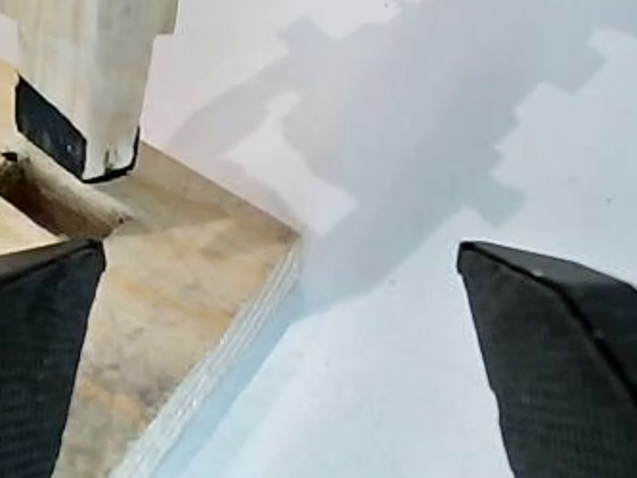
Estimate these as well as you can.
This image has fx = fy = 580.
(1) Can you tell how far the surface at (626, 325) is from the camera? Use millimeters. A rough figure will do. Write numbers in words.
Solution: sixty-eight millimetres
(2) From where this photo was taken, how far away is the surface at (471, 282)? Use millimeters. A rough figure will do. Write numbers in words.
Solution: one hundred millimetres
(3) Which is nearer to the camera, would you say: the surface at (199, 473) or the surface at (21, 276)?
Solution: the surface at (21, 276)
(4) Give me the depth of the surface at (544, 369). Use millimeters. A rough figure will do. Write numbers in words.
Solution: seventy-six millimetres
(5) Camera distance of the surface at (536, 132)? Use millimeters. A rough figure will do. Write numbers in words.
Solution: one hundred ninety-five millimetres
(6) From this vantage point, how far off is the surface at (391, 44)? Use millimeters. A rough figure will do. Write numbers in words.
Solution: two hundred fourteen millimetres
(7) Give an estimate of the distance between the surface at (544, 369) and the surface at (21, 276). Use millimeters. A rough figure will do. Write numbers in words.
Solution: sixty-eight millimetres
